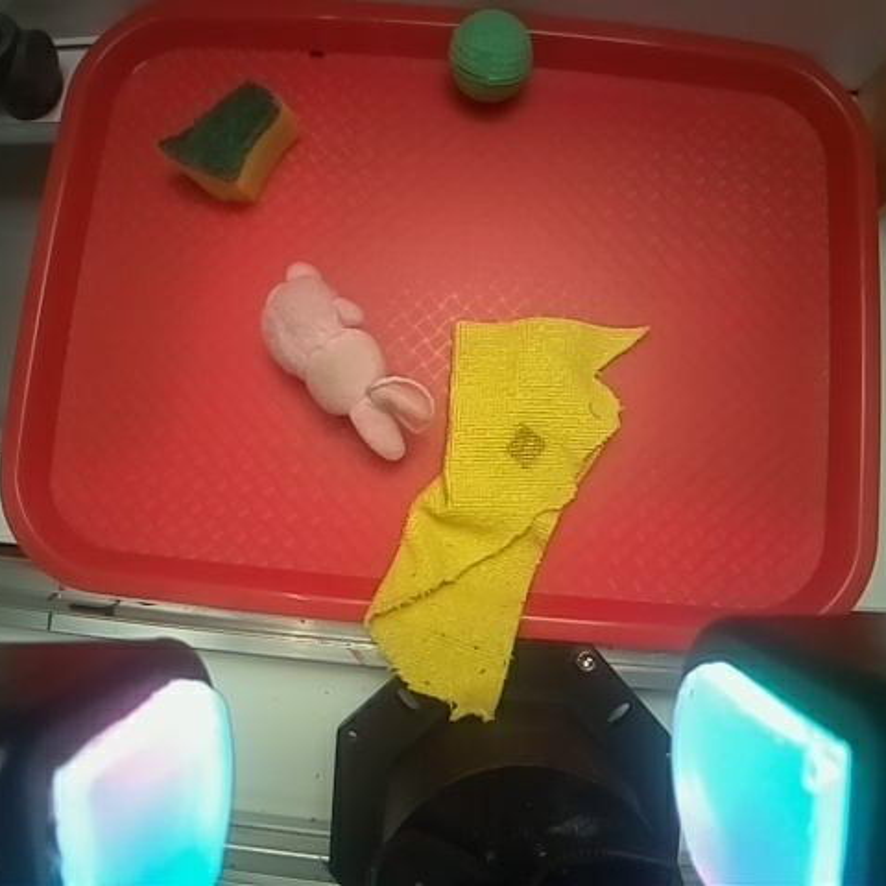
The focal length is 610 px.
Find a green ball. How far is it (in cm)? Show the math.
Pixel: (491, 52)
Edge pixels: (449, 56), (532, 56)
Size in pixels = 532 - 449 = 83 px
Physical size ~ 4.2 cm
Depth = focal length * physical size / size in pixels = 610 * 4.2 / 83 = 30.9 cm
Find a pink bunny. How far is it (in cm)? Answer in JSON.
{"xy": [333, 353], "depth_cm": 27.5}
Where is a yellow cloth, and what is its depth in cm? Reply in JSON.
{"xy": [506, 480], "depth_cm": 29.2}
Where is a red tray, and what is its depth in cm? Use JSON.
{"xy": [737, 242], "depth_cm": 31.1}
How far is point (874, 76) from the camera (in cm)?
30.4
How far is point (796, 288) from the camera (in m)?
0.309
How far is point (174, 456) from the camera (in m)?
0.302
